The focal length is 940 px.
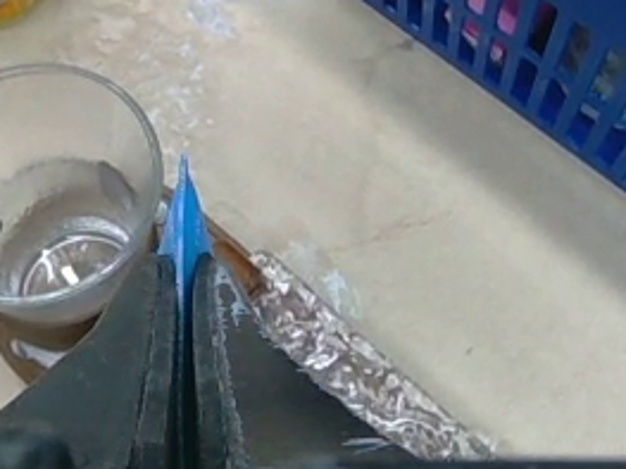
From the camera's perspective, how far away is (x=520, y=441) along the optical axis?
0.391 metres

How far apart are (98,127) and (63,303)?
0.061m

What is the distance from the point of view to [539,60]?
392mm

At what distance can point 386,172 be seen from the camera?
435mm

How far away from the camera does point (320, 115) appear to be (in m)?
0.445

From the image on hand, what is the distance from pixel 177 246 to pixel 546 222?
314mm

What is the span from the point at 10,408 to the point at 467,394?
12.89 inches

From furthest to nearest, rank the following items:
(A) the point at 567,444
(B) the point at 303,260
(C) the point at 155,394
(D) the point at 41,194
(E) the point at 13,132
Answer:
(B) the point at 303,260 > (A) the point at 567,444 > (D) the point at 41,194 > (E) the point at 13,132 > (C) the point at 155,394

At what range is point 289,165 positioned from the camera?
17.10 inches

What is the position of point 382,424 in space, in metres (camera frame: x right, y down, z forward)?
(0.020, 0.058, 0.297)

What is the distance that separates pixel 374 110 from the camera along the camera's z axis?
44.7cm

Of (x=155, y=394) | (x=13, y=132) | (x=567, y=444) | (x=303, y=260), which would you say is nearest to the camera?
(x=155, y=394)

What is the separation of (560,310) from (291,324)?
152 millimetres

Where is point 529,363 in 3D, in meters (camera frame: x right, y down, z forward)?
(0.088, 0.052, 0.403)

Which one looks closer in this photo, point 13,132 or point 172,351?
point 172,351

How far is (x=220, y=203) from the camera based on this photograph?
1.398ft

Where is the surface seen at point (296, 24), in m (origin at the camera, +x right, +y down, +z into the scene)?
(-0.009, -0.105, 0.465)

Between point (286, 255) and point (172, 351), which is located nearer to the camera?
point (172, 351)

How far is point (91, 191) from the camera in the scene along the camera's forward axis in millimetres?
351

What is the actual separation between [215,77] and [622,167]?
188mm

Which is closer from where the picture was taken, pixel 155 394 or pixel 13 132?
pixel 155 394

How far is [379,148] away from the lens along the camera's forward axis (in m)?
0.439

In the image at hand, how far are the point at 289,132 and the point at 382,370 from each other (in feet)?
0.550
